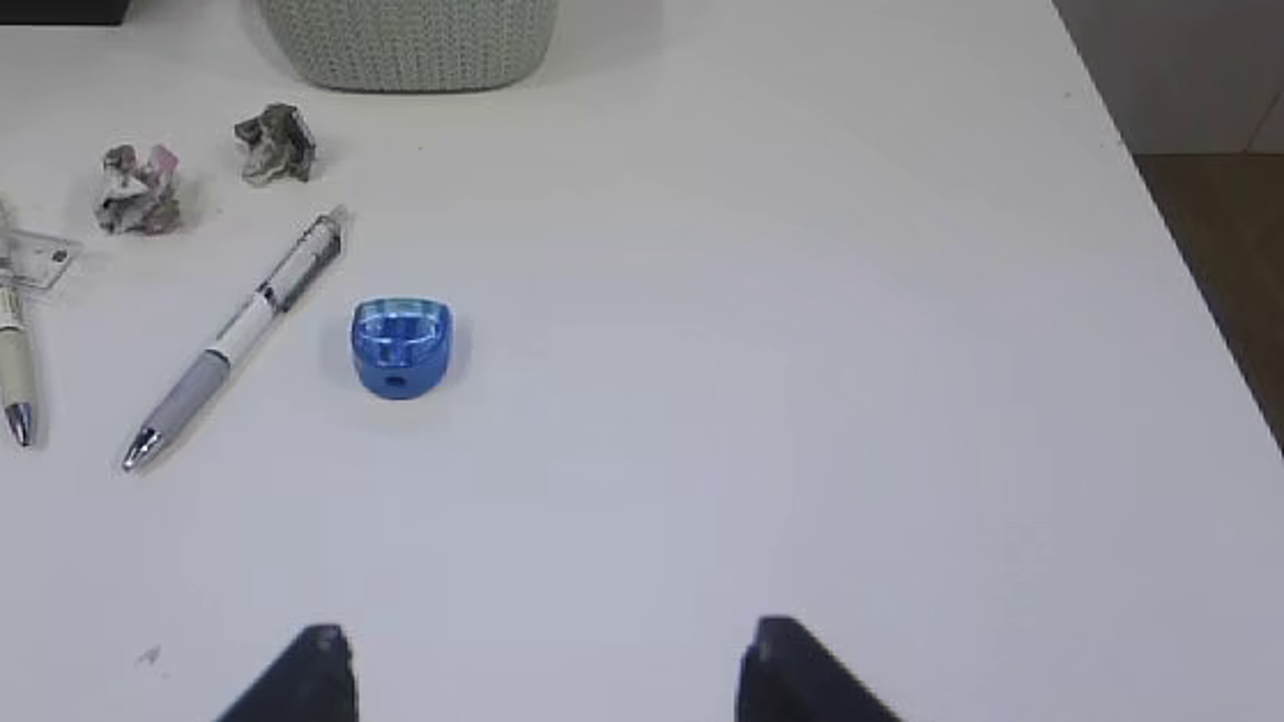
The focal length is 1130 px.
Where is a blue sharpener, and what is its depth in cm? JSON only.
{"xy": [401, 334], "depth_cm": 42.5}
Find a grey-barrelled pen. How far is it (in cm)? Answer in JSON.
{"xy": [321, 242], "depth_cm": 46.7}
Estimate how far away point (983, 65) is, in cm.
55.0
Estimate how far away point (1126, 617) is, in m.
0.367
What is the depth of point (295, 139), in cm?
49.7
